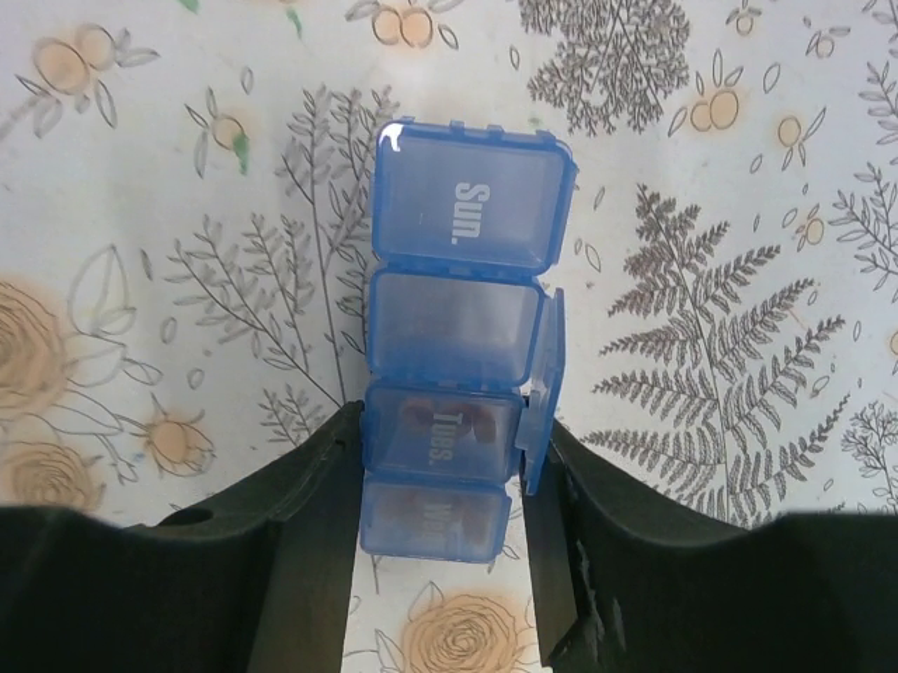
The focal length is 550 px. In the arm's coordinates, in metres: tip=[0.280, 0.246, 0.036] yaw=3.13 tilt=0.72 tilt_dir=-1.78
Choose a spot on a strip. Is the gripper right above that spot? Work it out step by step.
Strip: pixel (456, 358)
Going straight down, the gripper lands at: (444, 413)
Error right in the image ≈ 0.000 m
Error up in the image ≈ 0.019 m
Image right, in the arm's axes = (cos(yaw), sin(yaw)) = (cos(3.13), sin(3.13)) = (-1.000, 0.012)
Image up, in the arm's axes = (-sin(yaw), cos(yaw)) = (-0.012, -1.000)
Move = error right · image right + error up · image up = 0.000 · (-1.000, 0.012) + 0.019 · (-0.012, -1.000) = (0.000, -0.019) m
Goal = tip + move = (0.280, 0.246) + (0.000, -0.019) = (0.280, 0.227) m
Distance to move = √(0.000² + (-0.019)²) = 0.019 m
Lined up (within 0.02 m)? 0.019 < 0.02, so yes
